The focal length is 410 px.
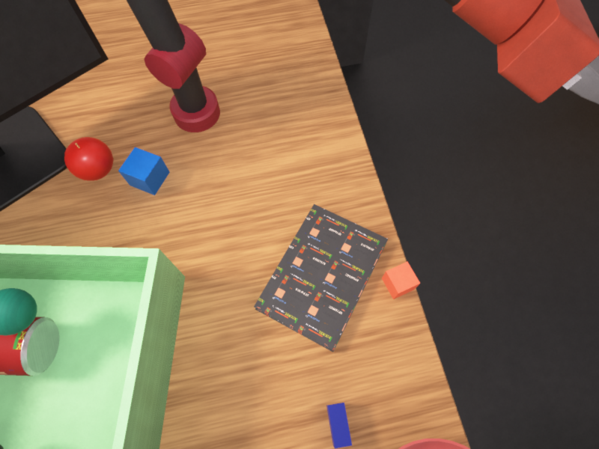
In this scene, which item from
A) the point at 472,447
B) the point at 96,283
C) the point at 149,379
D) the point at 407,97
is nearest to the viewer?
the point at 149,379

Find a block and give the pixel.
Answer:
(338, 425)

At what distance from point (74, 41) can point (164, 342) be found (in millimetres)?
482

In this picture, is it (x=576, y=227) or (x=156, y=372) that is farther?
(x=576, y=227)

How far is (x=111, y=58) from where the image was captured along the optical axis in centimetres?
79.5

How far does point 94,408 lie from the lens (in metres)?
0.539

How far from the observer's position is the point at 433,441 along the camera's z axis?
1.586 feet

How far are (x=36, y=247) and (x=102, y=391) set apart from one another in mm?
209

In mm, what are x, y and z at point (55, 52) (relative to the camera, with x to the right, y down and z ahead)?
(-374, -264, 626)

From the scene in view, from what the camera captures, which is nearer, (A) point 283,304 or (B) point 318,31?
(A) point 283,304

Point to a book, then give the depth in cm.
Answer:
(321, 277), 59.3 cm

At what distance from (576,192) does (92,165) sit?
1.626 meters

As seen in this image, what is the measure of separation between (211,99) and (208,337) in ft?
1.308

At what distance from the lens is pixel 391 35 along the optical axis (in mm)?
1864

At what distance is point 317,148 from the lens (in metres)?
0.704

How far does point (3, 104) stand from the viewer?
62.6 centimetres

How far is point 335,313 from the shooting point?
0.572m

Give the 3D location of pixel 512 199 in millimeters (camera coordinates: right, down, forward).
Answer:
(793, -93, 1517)

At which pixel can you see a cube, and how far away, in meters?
(144, 170), 0.633 meters

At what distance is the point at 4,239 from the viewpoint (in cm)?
64.2
